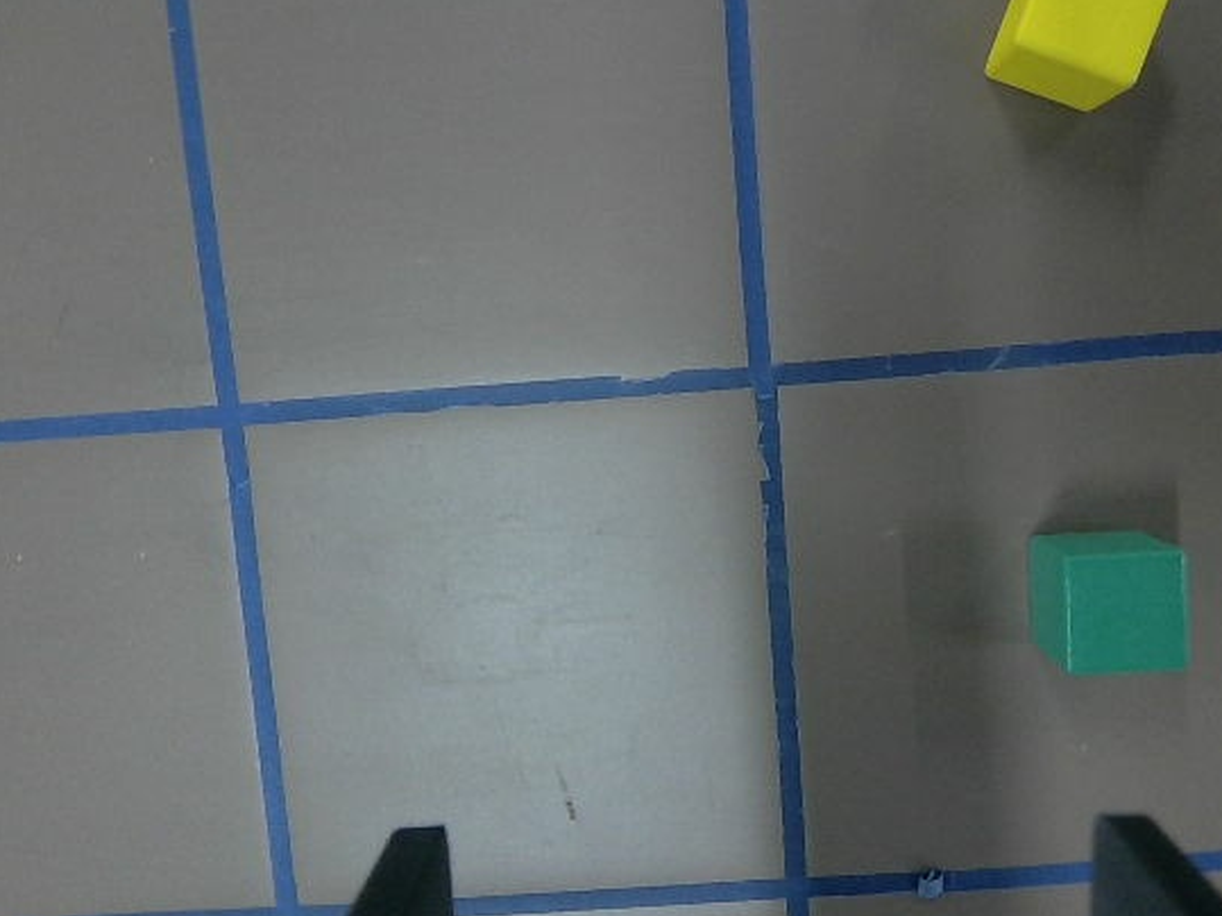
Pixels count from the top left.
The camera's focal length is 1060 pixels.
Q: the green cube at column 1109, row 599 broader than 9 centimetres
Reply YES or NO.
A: NO.
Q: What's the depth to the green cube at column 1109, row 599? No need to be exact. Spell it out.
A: Forty-two centimetres.
